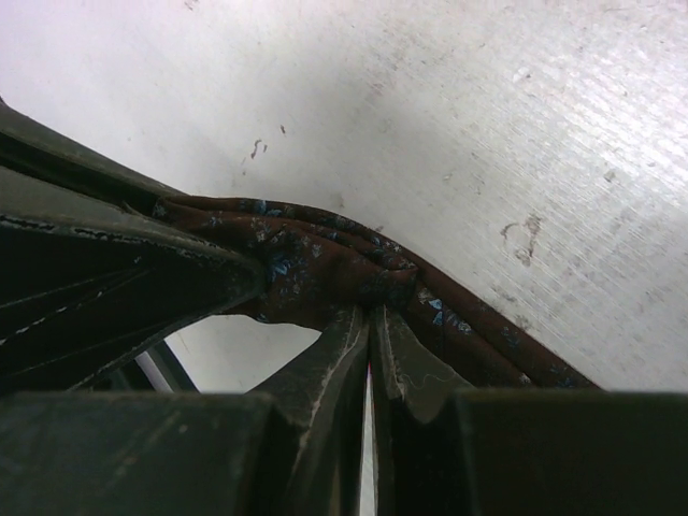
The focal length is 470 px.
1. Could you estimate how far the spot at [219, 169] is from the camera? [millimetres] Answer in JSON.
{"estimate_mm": 209}
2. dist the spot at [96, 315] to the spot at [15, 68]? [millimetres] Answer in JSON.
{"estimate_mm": 305}
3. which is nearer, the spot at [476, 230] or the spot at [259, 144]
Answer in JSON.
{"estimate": "spot at [476, 230]"}
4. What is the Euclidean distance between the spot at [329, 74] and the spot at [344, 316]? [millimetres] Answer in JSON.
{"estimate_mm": 94}
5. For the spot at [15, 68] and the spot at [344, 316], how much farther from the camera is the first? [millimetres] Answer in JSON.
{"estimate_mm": 200}
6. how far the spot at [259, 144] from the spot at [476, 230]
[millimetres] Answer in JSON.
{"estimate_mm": 100}
